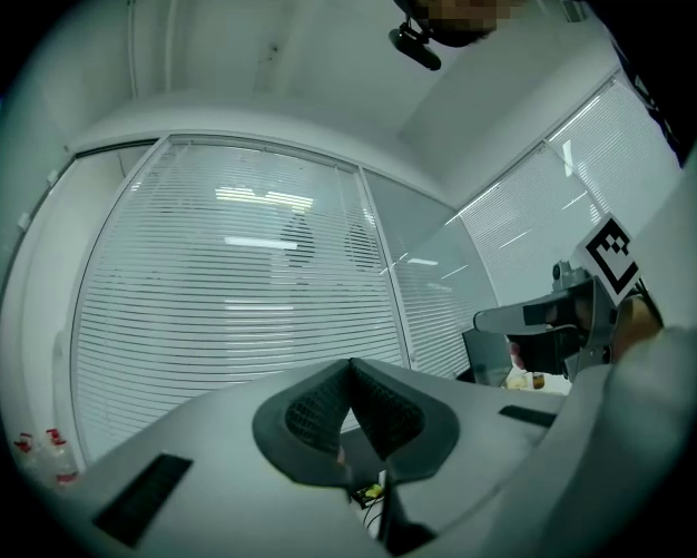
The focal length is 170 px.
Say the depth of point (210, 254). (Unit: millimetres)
499 mm.
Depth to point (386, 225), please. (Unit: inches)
36.7 in.
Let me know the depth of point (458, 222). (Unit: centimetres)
152.3 cm.
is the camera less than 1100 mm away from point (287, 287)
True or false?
True.
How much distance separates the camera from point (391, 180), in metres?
1.212 m.
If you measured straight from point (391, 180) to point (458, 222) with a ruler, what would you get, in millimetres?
881 mm.
